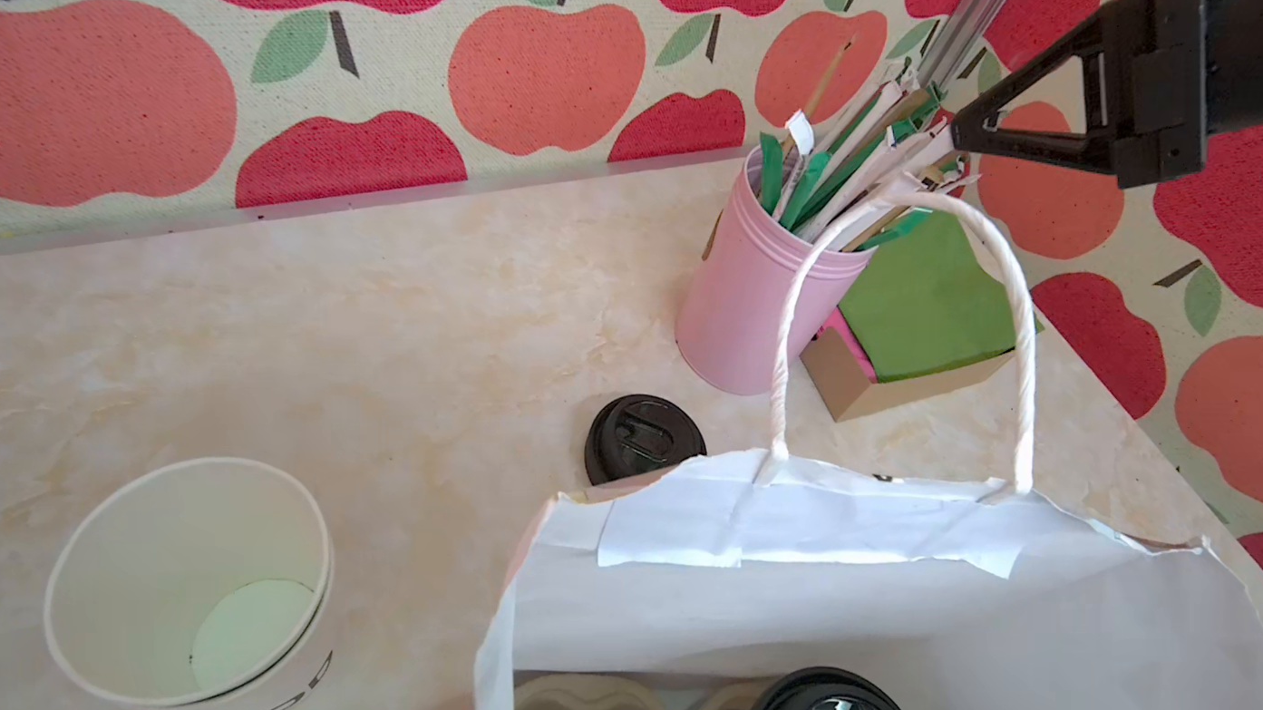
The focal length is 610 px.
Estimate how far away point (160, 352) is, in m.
0.39
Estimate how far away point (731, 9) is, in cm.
55.1
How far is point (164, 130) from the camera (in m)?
0.40
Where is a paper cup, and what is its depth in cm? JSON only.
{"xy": [192, 575], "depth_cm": 28.8}
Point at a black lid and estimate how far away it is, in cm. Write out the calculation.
Location: (646, 435)
Opposite edges: (584, 447), (691, 420)
Apparent span = sqrt((691 - 584)**2 + (447 - 420)**2) = 110 px
True span ~ 8.1 cm
Depth = focal length * true span / apparent span = 610 * 8.1 / 110 = 44.9 cm
